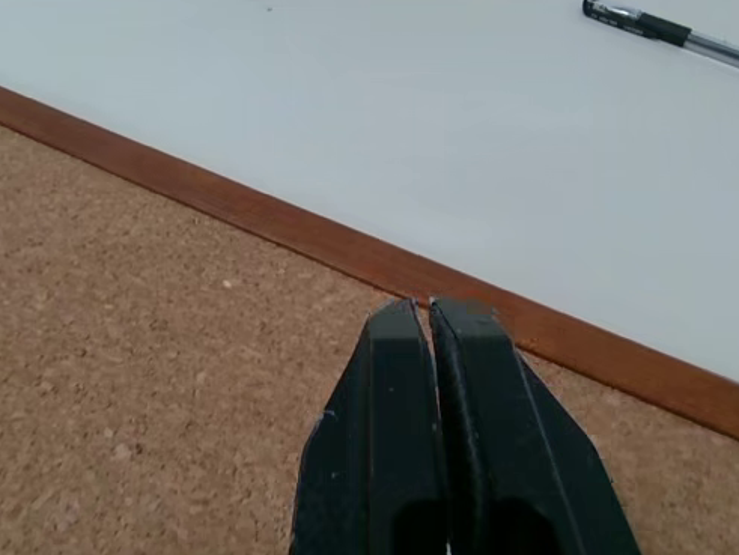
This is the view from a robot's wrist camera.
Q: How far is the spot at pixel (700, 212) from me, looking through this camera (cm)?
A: 23.4 cm.
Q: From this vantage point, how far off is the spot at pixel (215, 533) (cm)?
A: 13.3 cm.
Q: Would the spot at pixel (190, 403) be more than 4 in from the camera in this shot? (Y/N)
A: Y.
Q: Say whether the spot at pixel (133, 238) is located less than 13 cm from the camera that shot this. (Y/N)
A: N.
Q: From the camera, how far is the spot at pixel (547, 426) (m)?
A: 0.069 m.
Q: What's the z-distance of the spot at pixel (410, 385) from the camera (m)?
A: 0.072 m.
